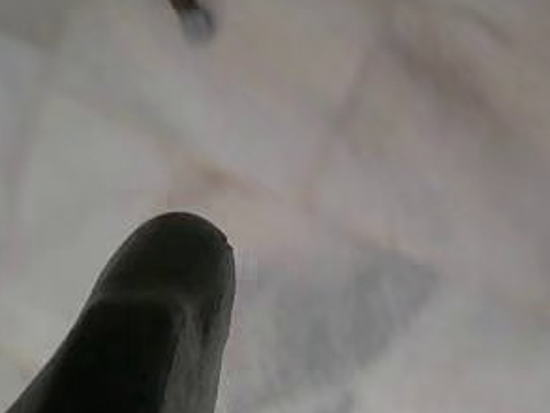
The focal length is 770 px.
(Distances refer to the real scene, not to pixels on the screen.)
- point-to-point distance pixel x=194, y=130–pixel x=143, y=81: 63 millimetres
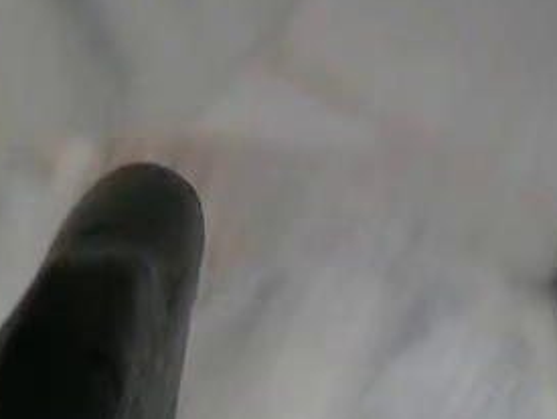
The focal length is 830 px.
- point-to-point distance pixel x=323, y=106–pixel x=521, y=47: 147 millimetres
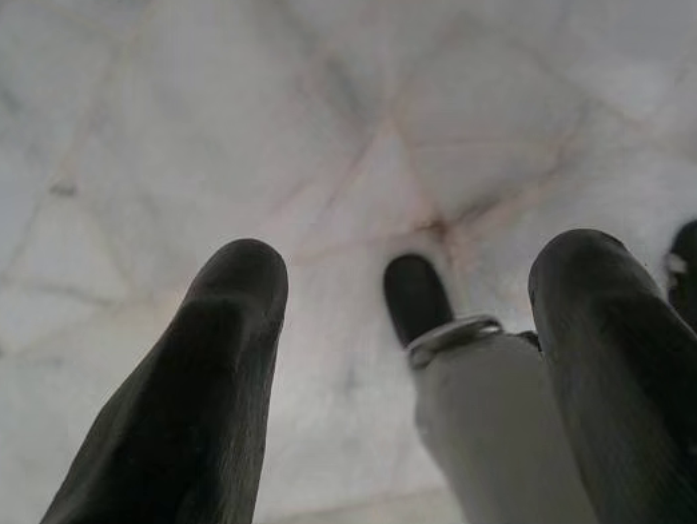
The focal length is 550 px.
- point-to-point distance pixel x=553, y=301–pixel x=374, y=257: 532 millimetres
